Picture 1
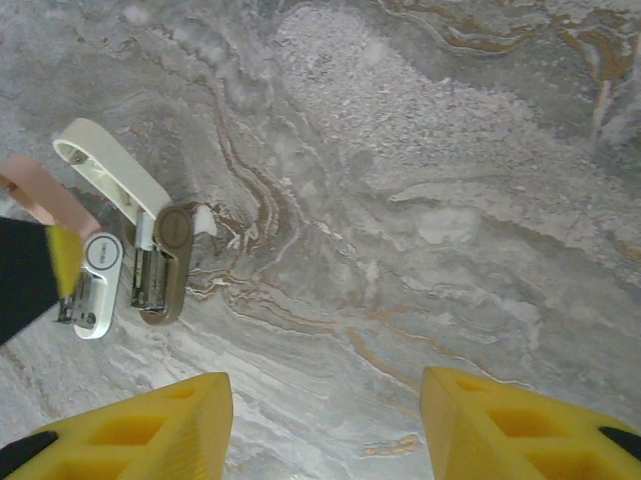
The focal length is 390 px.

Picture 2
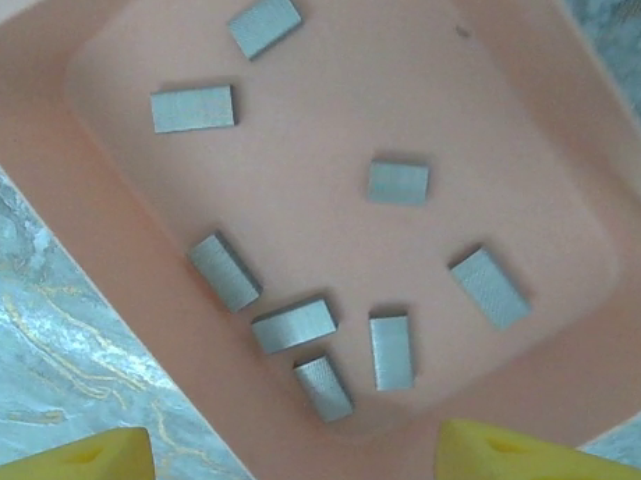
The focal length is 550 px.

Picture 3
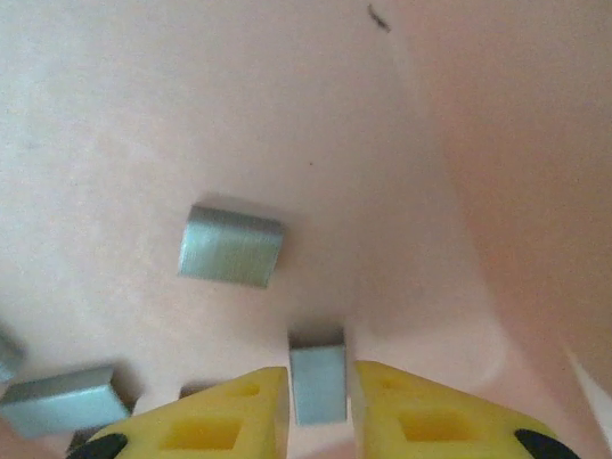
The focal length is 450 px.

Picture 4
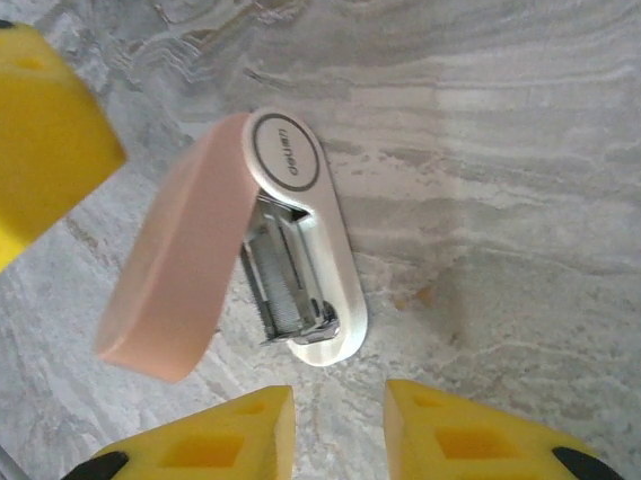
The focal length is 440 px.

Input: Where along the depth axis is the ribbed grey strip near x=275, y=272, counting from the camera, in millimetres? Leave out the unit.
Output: 111
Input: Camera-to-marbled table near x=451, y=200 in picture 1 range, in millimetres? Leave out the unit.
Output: 162
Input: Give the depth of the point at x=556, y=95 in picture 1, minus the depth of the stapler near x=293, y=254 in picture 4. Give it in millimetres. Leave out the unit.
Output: 39
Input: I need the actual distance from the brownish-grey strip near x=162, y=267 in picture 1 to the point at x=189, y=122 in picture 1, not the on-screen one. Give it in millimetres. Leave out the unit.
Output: 92
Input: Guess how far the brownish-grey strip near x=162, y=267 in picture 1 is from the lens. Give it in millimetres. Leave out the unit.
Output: 209
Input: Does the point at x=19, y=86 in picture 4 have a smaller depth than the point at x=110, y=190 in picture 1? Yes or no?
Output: Yes
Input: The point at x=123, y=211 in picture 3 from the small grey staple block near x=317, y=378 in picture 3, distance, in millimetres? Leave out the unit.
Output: 59
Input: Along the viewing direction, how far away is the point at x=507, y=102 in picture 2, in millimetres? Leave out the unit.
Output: 167
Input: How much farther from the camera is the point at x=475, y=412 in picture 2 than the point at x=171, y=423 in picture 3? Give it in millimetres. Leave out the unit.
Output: 109
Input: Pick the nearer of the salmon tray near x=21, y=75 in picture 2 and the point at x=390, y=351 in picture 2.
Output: salmon tray near x=21, y=75 in picture 2
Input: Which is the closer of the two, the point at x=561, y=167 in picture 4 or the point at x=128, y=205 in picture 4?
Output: point at x=561, y=167 in picture 4
